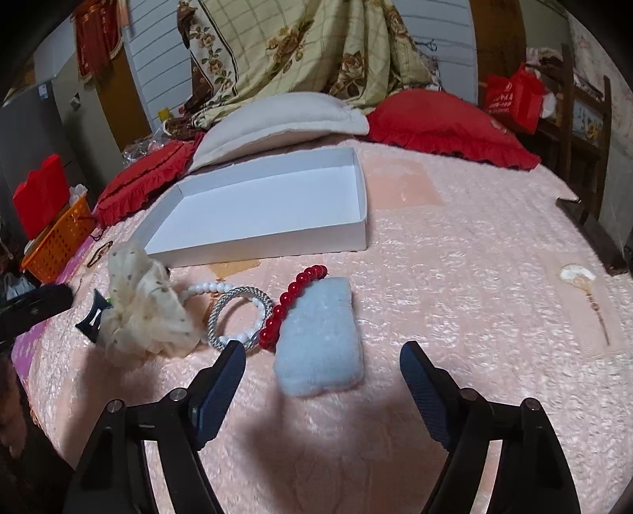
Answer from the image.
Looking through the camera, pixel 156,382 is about 0.16 m away.
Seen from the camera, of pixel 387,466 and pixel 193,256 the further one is pixel 193,256.
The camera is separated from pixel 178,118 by 0.81 m.
